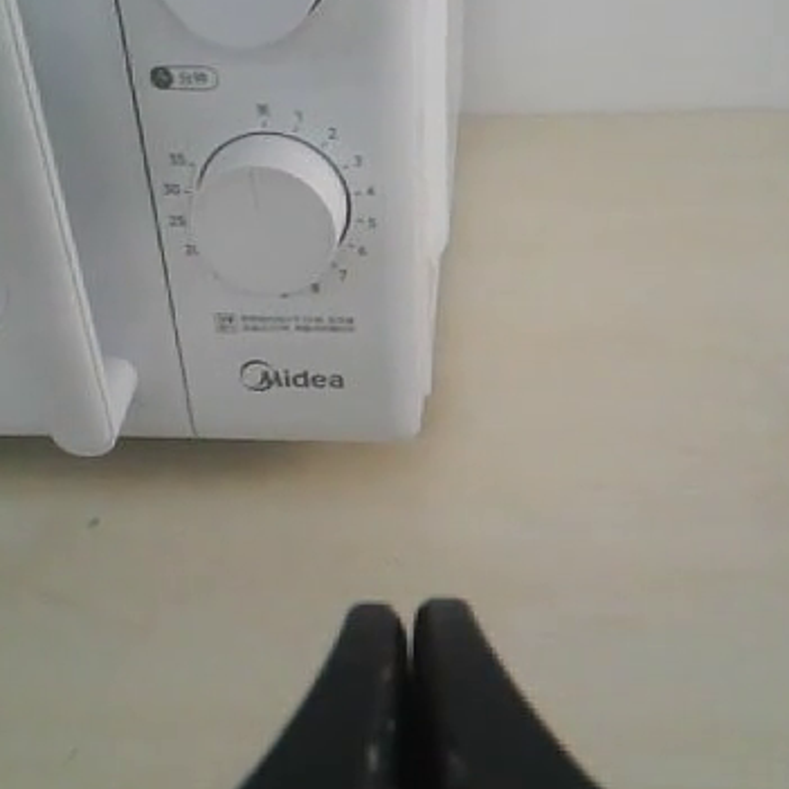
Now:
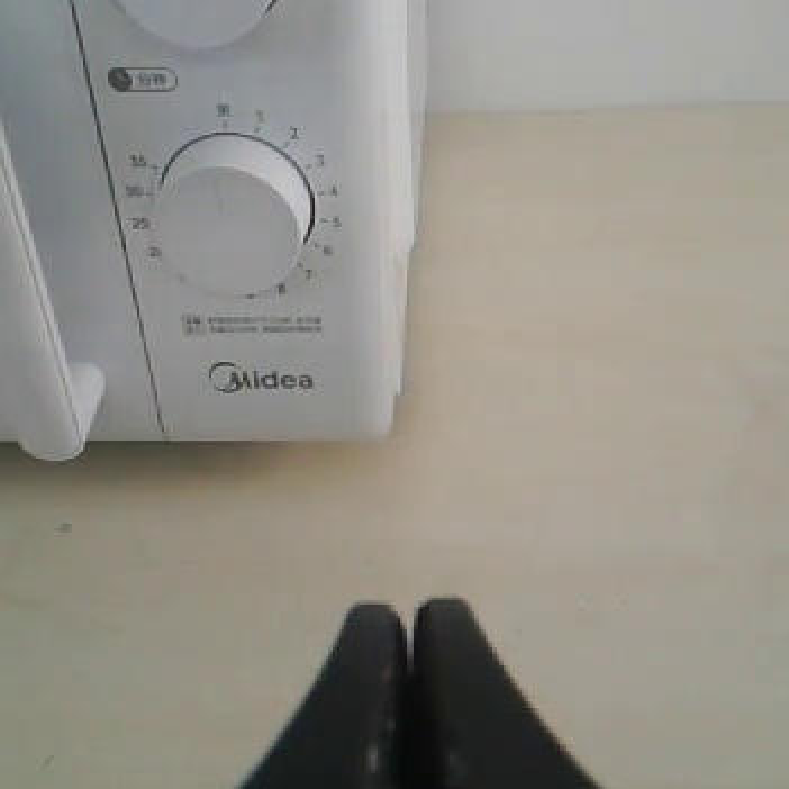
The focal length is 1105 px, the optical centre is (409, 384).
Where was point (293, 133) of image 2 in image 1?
[331, 133]
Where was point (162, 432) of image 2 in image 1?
[192, 430]
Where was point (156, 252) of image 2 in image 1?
[192, 250]
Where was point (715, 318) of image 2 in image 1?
[746, 326]
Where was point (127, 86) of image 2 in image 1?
[168, 84]
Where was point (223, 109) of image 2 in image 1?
[263, 108]
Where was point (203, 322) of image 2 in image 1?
[236, 320]
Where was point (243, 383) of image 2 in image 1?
[274, 381]
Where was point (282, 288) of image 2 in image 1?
[315, 288]
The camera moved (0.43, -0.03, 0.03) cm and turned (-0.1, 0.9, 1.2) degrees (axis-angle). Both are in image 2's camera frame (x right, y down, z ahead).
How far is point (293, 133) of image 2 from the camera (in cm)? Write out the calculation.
In image 1: (331, 133)
Lens distortion: small
Without the rotation = (331, 133) rotated by (0.1, -0.9, -1.2) degrees = (308, 133)
Parallax in x = 308 - 293 = 15 px
Pixels from centre = 308 - 409 = -101 px
Depth = (focal length × move right - pixels from centre × move ahead) / parallax = (1105 × 0.43 - (-101) × 0.03) / 15 = (475.15 - (-3.03)) / 15 = 478.18 / 15 = 31.9 cm
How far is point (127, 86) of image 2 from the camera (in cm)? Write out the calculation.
In image 1: (168, 84)
Lens distortion: small
Without the rotation = (168, 84) rotated by (0.1, -0.9, -1.2) degrees = (143, 86)
Parallax in x = 143 - 127 = 16 px
Pixels from centre = 143 - 409 = -266 px
Depth = (focal length × move right - pixels from centre × move ahead) / parallax = (1105 × 0.43 - (-266) × 0.03) / 16 = (475.15 - (-7.98)) / 16 = 483.13 / 16 = 30.2 cm
